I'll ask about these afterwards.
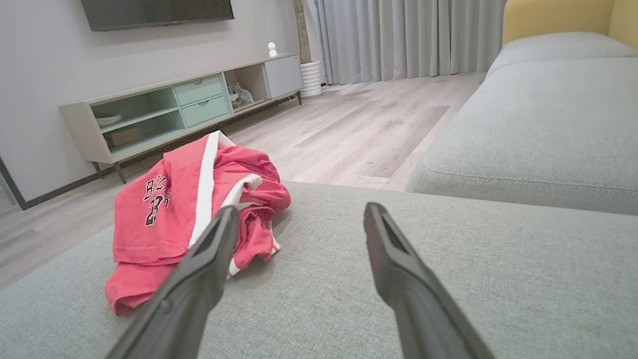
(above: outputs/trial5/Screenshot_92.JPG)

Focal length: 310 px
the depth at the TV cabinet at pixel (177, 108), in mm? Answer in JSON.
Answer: {"value_mm": 2038}
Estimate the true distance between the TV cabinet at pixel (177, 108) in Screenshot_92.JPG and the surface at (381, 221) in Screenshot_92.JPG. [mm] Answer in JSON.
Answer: {"value_mm": 2227}
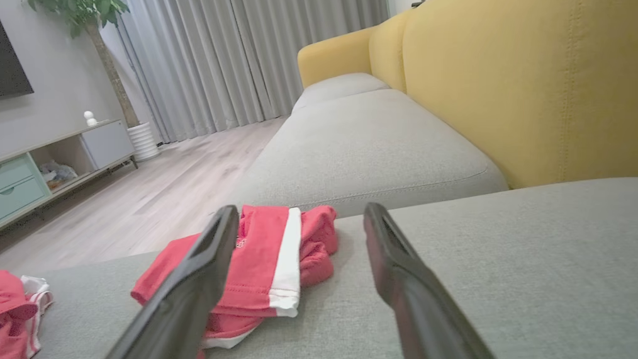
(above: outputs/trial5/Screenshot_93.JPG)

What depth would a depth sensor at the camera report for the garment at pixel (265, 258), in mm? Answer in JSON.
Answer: {"value_mm": 264}
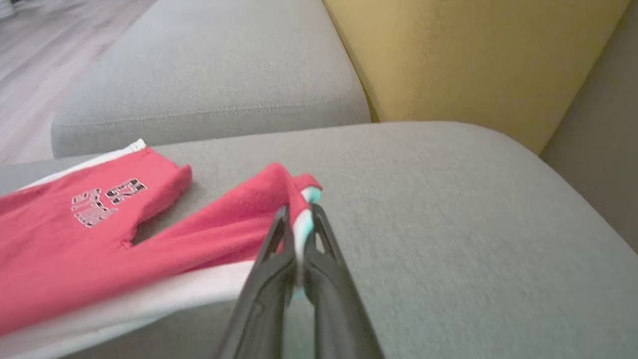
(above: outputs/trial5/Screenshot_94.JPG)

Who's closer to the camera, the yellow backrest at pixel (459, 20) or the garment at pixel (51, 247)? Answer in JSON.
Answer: {"value": "garment"}
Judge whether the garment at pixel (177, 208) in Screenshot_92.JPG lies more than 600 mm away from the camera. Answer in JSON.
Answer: {"value": false}
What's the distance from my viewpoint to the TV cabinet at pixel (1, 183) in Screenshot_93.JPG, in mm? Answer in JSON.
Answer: {"value_mm": 1654}
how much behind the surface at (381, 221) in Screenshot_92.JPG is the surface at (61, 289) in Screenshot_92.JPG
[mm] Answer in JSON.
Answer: {"value_mm": 238}
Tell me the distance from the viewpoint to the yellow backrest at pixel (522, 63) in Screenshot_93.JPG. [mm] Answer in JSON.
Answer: {"value_mm": 528}
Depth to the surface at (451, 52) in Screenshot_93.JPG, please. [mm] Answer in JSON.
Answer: {"value_mm": 833}
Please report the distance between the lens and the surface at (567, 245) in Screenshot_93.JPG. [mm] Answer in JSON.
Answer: {"value_mm": 278}
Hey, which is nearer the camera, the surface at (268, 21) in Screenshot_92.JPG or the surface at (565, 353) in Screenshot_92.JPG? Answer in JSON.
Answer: {"value": "surface at (565, 353) in Screenshot_92.JPG"}
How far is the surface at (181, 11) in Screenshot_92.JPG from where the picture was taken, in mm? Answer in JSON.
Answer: {"value_mm": 2253}
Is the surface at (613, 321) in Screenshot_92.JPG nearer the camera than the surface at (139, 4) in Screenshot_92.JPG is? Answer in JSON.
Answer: {"value": true}
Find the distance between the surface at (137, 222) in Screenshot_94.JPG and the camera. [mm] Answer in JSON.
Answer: {"value_mm": 232}
